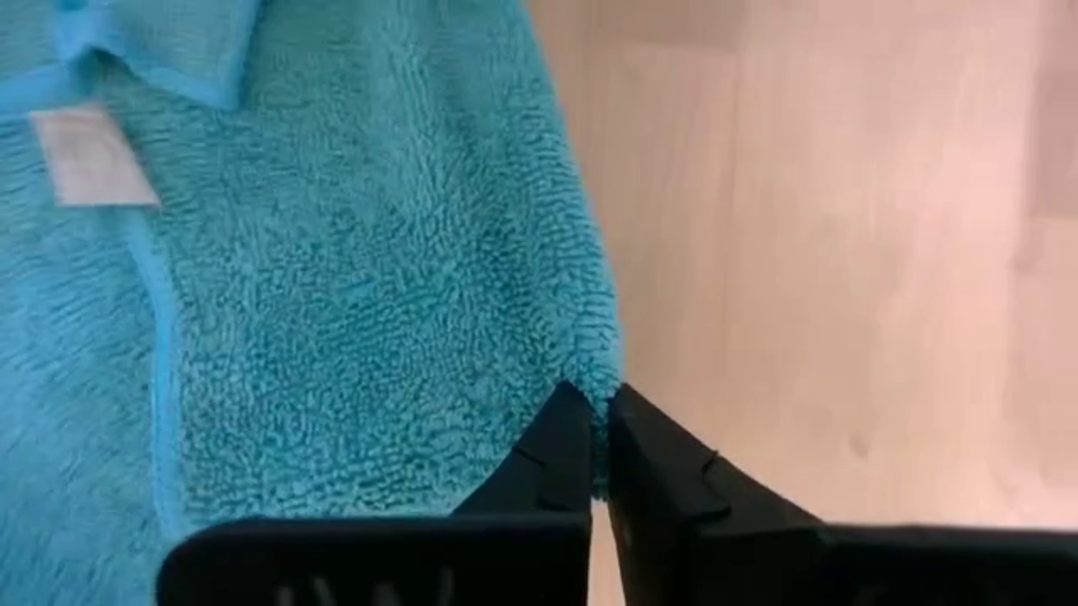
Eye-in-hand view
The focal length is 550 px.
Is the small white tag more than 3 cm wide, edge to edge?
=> no
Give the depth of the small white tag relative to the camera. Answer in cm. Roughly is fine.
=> 13
